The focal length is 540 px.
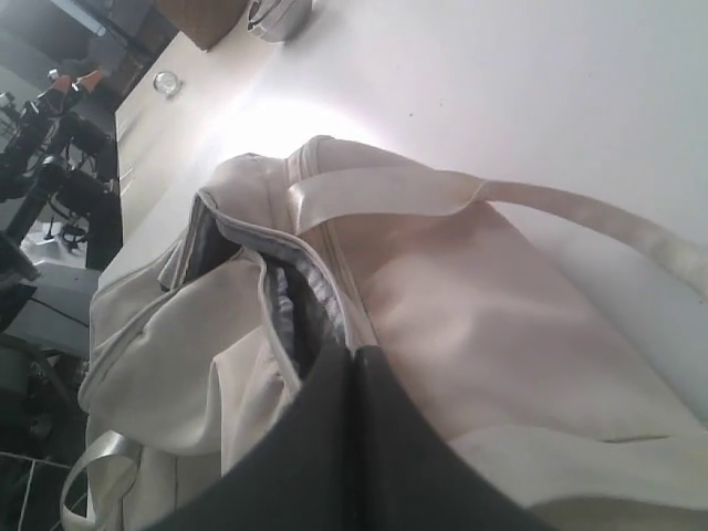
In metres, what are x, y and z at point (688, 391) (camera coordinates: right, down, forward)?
(0.148, 0.066, 0.243)

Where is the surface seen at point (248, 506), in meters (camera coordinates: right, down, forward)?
(-0.012, 0.030, 0.062)

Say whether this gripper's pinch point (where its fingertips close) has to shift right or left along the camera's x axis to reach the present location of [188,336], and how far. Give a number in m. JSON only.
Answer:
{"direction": "left", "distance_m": 0.102}

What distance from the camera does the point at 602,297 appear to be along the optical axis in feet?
0.972

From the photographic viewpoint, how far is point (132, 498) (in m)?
0.382

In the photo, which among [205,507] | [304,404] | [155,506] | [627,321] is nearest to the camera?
[205,507]

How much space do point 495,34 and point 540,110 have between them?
13.8cm

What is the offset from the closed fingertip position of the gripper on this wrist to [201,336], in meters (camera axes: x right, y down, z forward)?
(-0.094, 0.027, 0.220)

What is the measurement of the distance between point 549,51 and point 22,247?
158.7 cm

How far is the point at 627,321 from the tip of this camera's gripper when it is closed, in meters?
0.212

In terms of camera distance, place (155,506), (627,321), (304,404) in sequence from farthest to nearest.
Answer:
(155,506) > (627,321) > (304,404)

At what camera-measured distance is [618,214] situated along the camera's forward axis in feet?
0.956

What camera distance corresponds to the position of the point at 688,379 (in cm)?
24.5

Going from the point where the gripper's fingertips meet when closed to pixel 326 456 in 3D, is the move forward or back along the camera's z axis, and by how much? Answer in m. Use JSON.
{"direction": "back", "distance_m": 0.045}

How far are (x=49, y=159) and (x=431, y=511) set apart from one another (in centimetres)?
147.3

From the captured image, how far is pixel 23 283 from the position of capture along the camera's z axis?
147.7 cm

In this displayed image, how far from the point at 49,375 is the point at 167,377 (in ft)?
9.687

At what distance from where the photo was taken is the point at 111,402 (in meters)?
0.349

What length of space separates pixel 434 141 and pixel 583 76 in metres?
0.140

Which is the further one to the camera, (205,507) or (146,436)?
(146,436)

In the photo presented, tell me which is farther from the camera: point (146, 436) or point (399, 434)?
point (146, 436)

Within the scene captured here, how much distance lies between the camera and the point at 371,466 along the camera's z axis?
7.8 centimetres

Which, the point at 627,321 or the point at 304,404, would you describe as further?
the point at 627,321

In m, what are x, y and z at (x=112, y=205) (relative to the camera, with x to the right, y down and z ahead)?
(-0.608, -0.092, 1.386)

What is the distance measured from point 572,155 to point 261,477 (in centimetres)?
35.1

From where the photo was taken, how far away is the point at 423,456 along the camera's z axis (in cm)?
7.6

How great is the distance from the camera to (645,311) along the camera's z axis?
0.906ft
